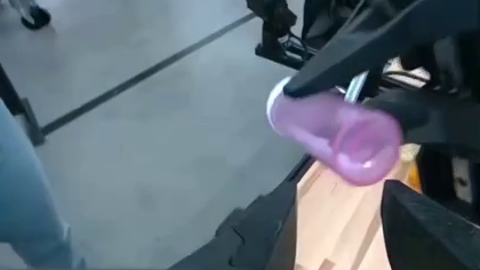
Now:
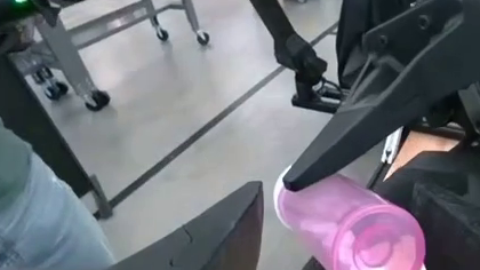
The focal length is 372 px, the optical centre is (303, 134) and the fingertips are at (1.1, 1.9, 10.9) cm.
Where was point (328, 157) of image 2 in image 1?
[328, 74]
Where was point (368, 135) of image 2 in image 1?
[359, 64]
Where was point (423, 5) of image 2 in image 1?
out of view
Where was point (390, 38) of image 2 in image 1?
out of view
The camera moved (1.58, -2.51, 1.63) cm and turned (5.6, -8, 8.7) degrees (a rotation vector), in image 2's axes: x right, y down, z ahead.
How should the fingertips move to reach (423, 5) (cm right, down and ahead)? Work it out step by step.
Match in image 1: out of view, so can't triangulate
Depth ≈ 12.7 cm
Right of the camera = (x - centre x) * depth / focal length = (423 - 303) * 12.7 / 372 = 4.1 cm
Down from the camera = (y - centre y) * depth / focal length = (5 - 134) * 12.7 / 372 = -4.4 cm
From the fingertips = (right, down, depth) - fingertips = (4.1, -4.4, 12.7) - (1.1, 1.9, 10.9) = (3.0, -6.3, 1.8) cm
If I closed now, would that point be between the fingertips? no
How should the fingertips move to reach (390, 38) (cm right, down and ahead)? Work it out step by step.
Match in image 1: out of view, so can't triangulate
Depth ≈ 14.6 cm
Right of the camera = (x - centre x) * depth / focal length = (390 - 303) * 14.6 / 372 = 3.4 cm
Down from the camera = (y - centre y) * depth / focal length = (38 - 134) * 14.6 / 372 = -3.8 cm
From the fingertips = (right, down, depth) - fingertips = (3.4, -3.8, 14.6) - (1.1, 1.9, 10.9) = (2.3, -5.7, 3.7) cm
If I closed now, would that point be between the fingertips? no
